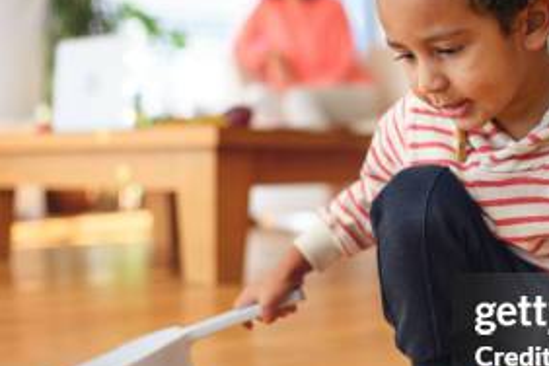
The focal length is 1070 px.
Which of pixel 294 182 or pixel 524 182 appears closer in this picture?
pixel 524 182

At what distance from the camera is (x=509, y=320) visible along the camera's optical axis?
96 centimetres

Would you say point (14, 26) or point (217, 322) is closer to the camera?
point (217, 322)

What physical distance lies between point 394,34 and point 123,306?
1.11 m

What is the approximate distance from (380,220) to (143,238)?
2.53 meters

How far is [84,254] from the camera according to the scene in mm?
2902

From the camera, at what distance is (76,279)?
2.29 m

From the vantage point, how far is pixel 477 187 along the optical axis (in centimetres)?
95

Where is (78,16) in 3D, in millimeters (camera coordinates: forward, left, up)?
(4693, 840, 717)

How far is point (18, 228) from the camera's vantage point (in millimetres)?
3964

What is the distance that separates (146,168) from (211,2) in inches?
159

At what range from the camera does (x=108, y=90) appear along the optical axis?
8.15 feet

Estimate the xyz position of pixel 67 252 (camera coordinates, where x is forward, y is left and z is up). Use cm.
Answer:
(296, 56, -19)

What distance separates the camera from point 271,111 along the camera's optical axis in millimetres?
3912

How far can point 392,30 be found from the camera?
843 mm

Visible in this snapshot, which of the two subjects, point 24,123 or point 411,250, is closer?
point 411,250

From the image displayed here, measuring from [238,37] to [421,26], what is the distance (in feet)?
10.7

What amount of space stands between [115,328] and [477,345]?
781mm

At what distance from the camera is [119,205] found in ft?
16.0

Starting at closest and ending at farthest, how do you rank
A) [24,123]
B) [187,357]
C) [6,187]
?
[187,357], [6,187], [24,123]

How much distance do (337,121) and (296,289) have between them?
291 centimetres

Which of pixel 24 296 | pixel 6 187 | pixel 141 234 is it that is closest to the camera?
pixel 24 296

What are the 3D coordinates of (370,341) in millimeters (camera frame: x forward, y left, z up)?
(1479, -134, -220)
